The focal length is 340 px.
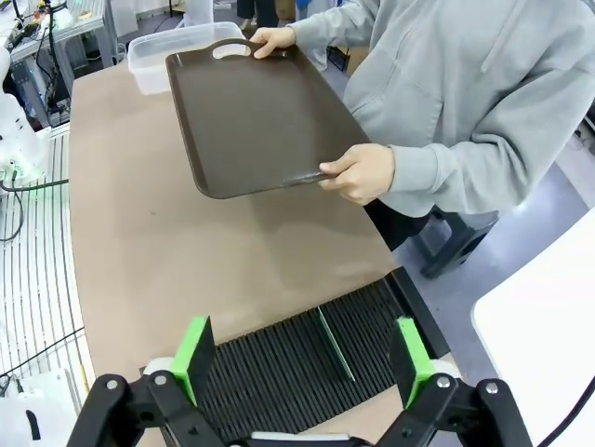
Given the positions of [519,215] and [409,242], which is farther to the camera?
[519,215]

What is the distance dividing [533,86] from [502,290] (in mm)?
450

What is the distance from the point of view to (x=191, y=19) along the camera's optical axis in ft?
6.900

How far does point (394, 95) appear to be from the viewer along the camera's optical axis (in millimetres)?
596

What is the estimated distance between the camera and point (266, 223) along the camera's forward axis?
2.132ft

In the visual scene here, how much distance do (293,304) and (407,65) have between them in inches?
19.00

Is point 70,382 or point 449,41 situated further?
point 70,382

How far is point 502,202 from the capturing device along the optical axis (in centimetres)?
49.0

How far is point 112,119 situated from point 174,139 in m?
0.208

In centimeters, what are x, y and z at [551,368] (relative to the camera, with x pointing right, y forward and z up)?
(57.3, 55.2, -31.2)

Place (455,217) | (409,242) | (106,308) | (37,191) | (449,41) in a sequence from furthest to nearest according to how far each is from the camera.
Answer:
(409,242) > (455,217) > (37,191) > (106,308) > (449,41)

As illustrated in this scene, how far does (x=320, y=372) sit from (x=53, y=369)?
23.02 inches

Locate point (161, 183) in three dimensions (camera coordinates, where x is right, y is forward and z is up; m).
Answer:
(-0.291, 0.667, 0.098)

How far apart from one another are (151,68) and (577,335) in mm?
1272

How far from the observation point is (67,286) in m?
0.652

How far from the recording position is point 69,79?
1.566 meters

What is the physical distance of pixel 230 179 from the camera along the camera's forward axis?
470 mm

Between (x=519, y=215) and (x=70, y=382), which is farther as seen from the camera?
(x=519, y=215)

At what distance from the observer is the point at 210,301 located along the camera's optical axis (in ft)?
1.832

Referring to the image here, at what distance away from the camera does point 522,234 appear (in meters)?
1.847

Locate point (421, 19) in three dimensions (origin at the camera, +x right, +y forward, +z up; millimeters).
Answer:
(221, 488, 377)

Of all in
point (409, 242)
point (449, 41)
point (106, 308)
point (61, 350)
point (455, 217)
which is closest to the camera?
point (449, 41)

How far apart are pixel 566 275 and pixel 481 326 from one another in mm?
366
